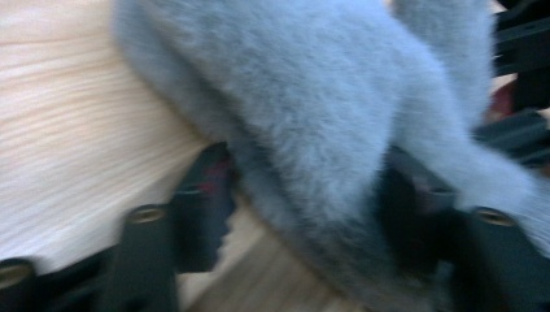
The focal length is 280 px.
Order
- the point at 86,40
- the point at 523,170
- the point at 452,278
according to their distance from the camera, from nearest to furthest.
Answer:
1. the point at 452,278
2. the point at 523,170
3. the point at 86,40

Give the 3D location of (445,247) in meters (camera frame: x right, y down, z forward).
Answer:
(0.044, 0.023, 0.072)

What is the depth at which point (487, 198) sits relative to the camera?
8.4 cm

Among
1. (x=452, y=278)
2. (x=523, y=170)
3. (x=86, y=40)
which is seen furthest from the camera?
(x=86, y=40)

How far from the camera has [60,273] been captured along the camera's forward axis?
6.4 centimetres

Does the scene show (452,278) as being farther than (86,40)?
No

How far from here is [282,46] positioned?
0.274ft

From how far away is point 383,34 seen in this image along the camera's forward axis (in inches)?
3.52

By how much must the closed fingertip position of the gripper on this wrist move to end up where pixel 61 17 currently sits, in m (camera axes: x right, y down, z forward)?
(-0.100, -0.066, 0.005)

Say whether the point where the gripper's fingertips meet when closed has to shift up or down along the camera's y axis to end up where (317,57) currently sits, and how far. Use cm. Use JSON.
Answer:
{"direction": "up", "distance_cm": 3.7}

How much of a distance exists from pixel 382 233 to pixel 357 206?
0.037 feet

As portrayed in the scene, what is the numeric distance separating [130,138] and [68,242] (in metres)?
0.04

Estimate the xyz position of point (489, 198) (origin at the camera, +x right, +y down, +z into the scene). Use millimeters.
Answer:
(65, 13, 84)

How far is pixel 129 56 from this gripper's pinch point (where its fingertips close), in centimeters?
8.4

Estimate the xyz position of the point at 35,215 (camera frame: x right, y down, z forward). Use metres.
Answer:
(-0.072, 0.018, 0.084)

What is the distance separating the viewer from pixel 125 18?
100mm

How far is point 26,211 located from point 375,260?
0.11m

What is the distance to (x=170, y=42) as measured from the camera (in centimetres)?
9.0

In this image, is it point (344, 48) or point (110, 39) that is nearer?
point (344, 48)

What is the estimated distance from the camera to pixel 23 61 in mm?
105

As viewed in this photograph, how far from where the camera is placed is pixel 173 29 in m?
0.08

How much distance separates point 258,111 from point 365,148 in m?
0.03

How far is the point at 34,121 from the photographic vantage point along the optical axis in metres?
0.10

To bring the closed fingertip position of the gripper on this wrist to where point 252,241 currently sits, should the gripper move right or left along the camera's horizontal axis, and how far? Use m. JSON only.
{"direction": "left", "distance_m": 0.018}

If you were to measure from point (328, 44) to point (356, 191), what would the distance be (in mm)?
45

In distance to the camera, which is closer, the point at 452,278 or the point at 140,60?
the point at 452,278

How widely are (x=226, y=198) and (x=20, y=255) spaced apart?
0.06m
